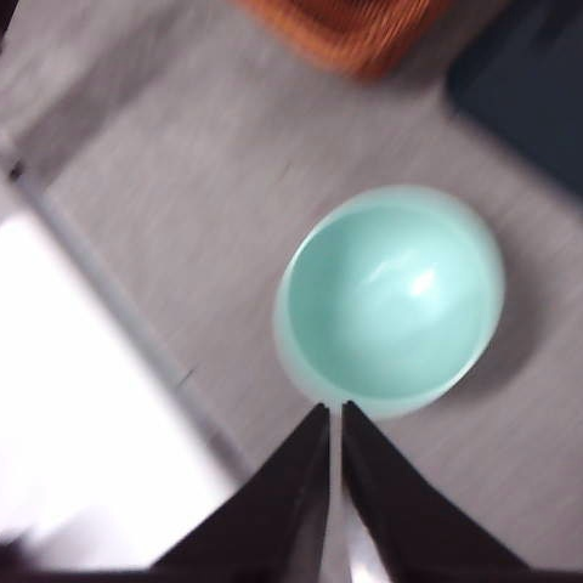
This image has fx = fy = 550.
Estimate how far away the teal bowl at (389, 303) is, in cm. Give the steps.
True size ≈ 12.0 cm
Edge pixels: (306, 239), (472, 364)
Size in pixels = √((472 − 306)² + (364 − 239)²) = 208 px
Depth = focal length × true size ÷ size in pixels = 550 × 12.0 ÷ 208 = 31.7 cm
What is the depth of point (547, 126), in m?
0.356
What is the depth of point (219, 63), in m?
0.458
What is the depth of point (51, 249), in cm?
44.5
